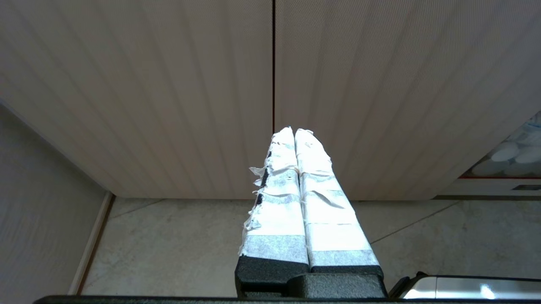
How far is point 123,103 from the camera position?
422mm

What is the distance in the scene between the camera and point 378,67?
35.7 centimetres

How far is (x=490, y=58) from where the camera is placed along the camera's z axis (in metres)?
0.342

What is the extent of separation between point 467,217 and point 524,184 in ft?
0.500

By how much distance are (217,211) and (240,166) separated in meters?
0.243

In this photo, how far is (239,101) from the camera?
0.414 meters

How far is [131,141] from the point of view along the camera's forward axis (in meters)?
0.510

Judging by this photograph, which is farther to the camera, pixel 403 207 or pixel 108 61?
pixel 403 207

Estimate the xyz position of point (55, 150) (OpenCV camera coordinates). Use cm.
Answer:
(-45.8, -0.9, 58.3)

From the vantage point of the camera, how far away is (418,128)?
0.468 meters

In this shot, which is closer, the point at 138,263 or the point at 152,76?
the point at 152,76

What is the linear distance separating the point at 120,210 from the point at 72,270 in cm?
17.9

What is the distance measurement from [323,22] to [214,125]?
241mm

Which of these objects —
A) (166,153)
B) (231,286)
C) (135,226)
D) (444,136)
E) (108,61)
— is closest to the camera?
(108,61)

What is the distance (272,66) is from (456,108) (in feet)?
0.967

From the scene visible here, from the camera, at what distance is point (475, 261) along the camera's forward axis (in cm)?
69.2

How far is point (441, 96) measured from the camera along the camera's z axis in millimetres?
400

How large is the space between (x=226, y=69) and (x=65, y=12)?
0.599 ft

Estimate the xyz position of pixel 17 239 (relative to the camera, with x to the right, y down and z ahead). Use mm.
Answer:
(-467, 155, 505)

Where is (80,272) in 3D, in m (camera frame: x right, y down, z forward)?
(-0.453, 0.279, 0.651)

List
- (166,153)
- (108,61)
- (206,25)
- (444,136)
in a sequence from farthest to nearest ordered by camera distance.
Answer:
(166,153), (444,136), (108,61), (206,25)

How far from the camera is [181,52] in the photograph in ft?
1.113

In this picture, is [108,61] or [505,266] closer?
[108,61]
